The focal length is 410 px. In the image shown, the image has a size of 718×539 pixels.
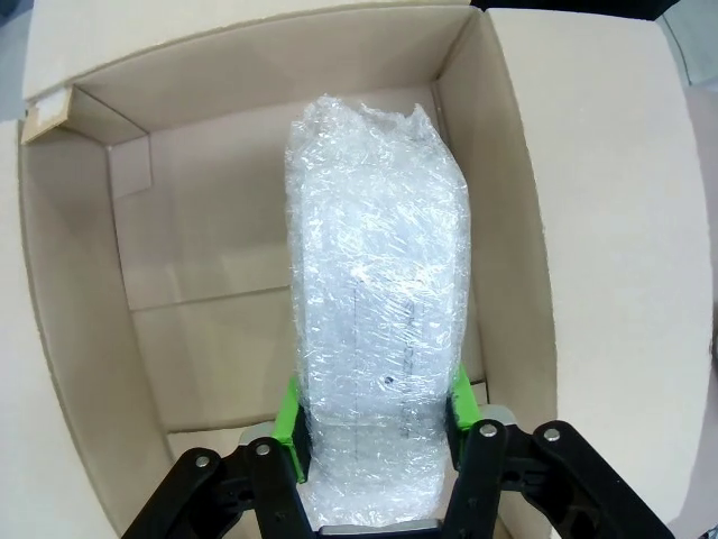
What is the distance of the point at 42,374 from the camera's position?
162 millimetres

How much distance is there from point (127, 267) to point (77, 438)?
13.1 cm

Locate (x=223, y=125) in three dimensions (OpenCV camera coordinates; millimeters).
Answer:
(-93, -103, 258)

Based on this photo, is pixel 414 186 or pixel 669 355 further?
pixel 669 355

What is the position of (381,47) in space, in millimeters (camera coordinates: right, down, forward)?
(13, -125, 200)

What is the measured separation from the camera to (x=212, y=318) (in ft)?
0.88

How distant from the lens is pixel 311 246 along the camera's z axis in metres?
0.11

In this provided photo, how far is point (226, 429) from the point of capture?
0.904 ft

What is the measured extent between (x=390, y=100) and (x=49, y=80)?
215mm

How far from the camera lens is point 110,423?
0.679ft

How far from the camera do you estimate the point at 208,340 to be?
26.9cm

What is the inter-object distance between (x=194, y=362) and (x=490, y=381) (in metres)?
0.21

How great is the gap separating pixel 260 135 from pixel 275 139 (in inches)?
0.43

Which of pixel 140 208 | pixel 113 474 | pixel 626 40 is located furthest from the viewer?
pixel 140 208

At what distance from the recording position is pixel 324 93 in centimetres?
25.4

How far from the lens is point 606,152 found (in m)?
0.17

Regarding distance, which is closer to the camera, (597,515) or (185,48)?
(597,515)

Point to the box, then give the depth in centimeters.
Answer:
[203,248], 26.4 centimeters
